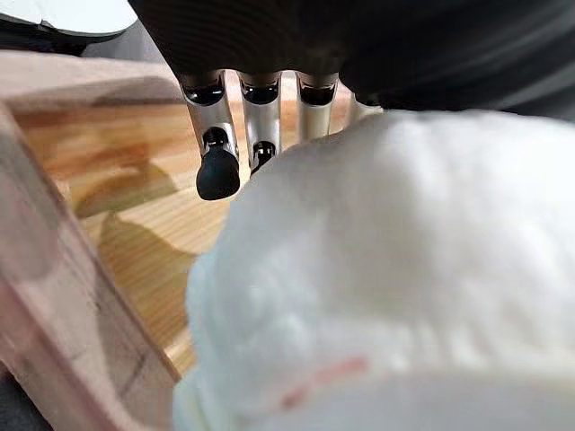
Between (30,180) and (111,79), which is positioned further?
(111,79)

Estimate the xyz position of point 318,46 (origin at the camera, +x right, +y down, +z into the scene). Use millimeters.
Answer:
(5, -41, 63)

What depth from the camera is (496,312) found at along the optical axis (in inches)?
1.79

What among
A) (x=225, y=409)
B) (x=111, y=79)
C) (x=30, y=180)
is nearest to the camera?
(x=225, y=409)

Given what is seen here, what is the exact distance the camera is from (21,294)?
0.283 ft

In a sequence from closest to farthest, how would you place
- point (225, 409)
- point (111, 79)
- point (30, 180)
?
point (225, 409)
point (30, 180)
point (111, 79)

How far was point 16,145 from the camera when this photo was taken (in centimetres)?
9.3

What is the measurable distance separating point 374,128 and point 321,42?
0.073 feet

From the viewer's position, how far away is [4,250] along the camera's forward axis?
0.085m

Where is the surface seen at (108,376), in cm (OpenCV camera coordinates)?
(-6.6, 5.4, 9.6)

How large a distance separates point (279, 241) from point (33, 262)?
0.286ft

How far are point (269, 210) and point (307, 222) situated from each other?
0.011 metres

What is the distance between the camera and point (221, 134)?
0.120 metres

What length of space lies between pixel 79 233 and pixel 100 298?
0.99 inches

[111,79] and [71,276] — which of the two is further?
[111,79]

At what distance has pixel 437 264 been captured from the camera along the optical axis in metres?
0.050

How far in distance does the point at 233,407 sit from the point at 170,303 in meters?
0.099

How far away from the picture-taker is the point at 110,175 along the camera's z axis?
15.5 centimetres

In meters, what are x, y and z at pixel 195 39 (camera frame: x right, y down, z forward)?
(-0.027, -0.050, 0.073)

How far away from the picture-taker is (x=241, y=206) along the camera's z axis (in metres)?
0.075

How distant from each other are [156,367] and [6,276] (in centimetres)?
5.8

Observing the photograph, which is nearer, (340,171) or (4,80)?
(340,171)

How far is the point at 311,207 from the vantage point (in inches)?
2.51
